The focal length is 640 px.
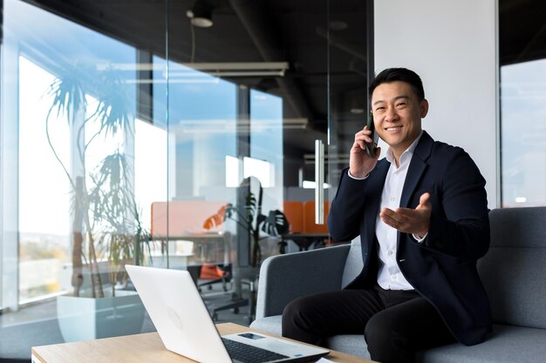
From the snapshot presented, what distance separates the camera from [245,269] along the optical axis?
433cm

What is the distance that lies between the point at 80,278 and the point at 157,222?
593 millimetres

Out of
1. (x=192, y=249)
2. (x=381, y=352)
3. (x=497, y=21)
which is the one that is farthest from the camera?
(x=192, y=249)

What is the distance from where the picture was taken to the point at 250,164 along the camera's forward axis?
14.0 feet

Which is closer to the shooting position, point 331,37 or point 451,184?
point 451,184

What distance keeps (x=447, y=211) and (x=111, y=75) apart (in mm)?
2788

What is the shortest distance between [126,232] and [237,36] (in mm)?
1503

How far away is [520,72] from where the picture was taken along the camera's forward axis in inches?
145

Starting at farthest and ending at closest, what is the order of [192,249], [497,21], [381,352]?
[192,249], [497,21], [381,352]

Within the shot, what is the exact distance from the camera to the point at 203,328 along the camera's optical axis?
1.46m

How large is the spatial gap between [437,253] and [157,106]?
8.46ft

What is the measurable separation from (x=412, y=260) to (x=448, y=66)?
187cm

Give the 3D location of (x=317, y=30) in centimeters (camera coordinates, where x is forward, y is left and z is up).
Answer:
(439, -31, 103)

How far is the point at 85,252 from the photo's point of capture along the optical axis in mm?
4082

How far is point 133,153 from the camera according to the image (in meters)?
4.17

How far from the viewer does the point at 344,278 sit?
2889 mm

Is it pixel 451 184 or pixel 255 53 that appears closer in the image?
pixel 451 184

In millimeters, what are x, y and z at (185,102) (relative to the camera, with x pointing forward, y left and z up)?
(4242, 577, 523)

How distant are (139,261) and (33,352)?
7.90 ft

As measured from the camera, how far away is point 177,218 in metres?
4.21

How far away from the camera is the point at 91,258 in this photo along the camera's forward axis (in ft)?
13.4

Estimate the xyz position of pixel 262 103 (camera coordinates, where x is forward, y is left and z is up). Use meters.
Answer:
(4.31, 0.07, 0.52)
